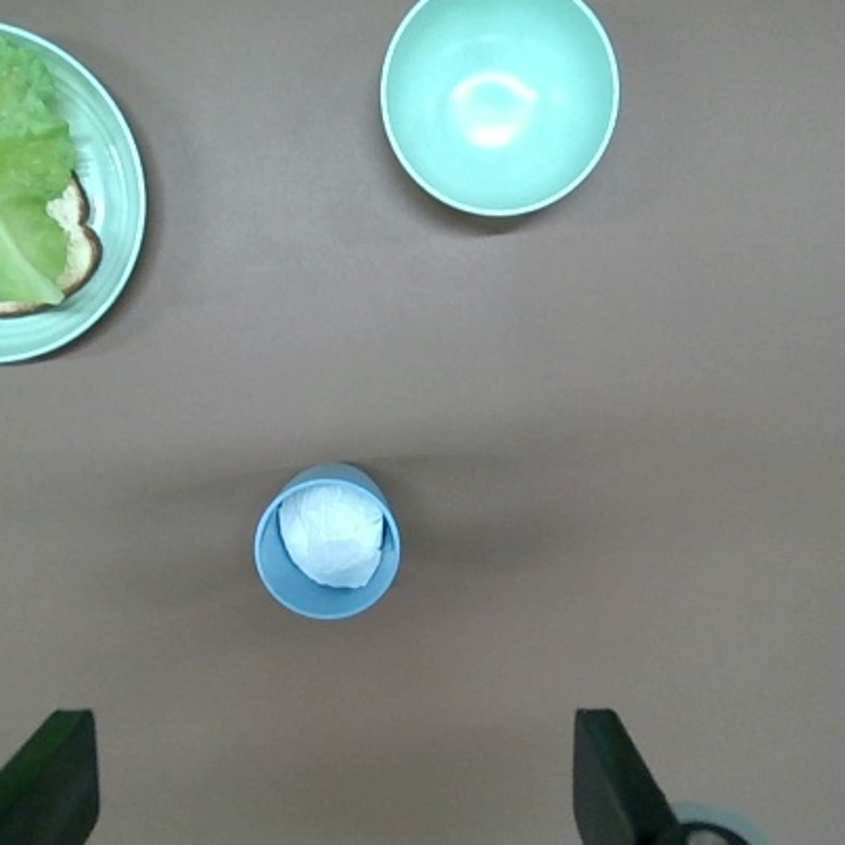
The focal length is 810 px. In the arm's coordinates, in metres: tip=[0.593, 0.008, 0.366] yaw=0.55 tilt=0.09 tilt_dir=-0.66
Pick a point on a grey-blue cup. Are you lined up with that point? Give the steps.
Grey-blue cup: at (321, 601)
Spot straight below the gripper: (355, 419)
Gap right in the picture ≈ -0.022 m
Gap up in the picture ≈ -0.091 m
Picture right, in the arm's axes = (cos(yaw), sin(yaw)) = (cos(0.55), sin(0.55)) = (0.853, 0.523)
Picture up, in the arm's axes = (-sin(yaw), cos(yaw)) = (-0.523, 0.853)
Move = gap right × picture right + gap up × picture up = -0.022 × (0.853, 0.523) + (-0.091) × (-0.523, 0.853) = (0.029, -0.089) m
New position = tip + move = (0.593, 0.008) + (0.029, -0.089) = (0.622, -0.081) m
Length of the move = √(0.029² + (-0.089)²) = 0.094 m
Lined up (within 0.02 m)? 0.094 ≥ 0.02, so no
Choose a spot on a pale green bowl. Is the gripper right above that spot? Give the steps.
Pale green bowl: at (500, 76)
Spot straight below the gripper: (355, 419)
Gap right in the picture ≈ 0.095 m
Gap up in the picture ≈ 0.211 m
Picture right, in the arm's axes = (cos(yaw), sin(yaw)) = (cos(0.55), sin(0.55)) = (0.853, 0.523)
Picture up, in the arm's axes = (-sin(yaw), cos(yaw)) = (-0.523, 0.853)
Move = gap right × picture right + gap up × picture up = 0.095 × (0.853, 0.523) + 0.211 × (-0.523, 0.853) = (-0.029, 0.230) m
New position = tip + move = (0.593, 0.008) + (-0.029, 0.230) = (0.564, 0.238) m
Length of the move = √((-0.029)² + 0.230²) = 0.232 m
Lined up (within 0.02 m)? 0.232 ≥ 0.02, so no
